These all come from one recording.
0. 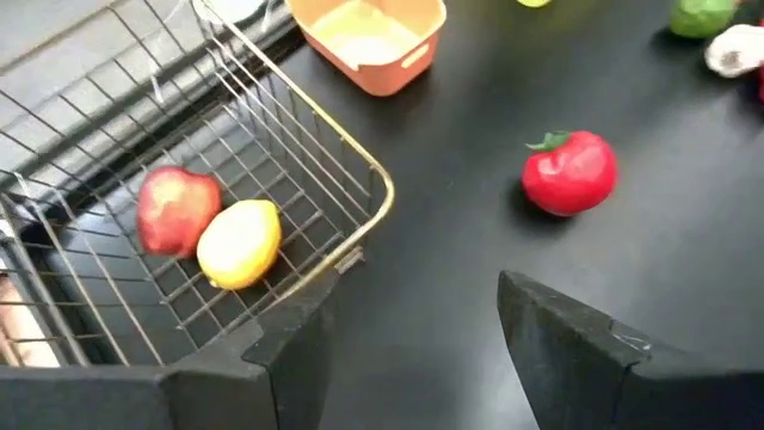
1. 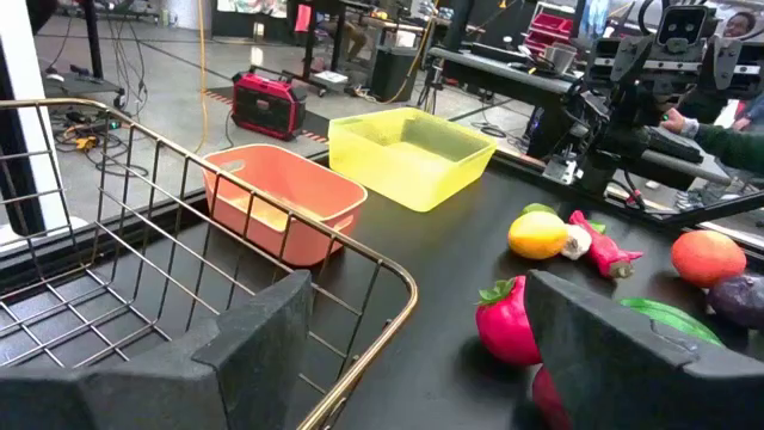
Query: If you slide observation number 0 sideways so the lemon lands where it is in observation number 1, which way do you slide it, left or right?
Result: right
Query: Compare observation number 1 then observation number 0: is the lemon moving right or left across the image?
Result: left
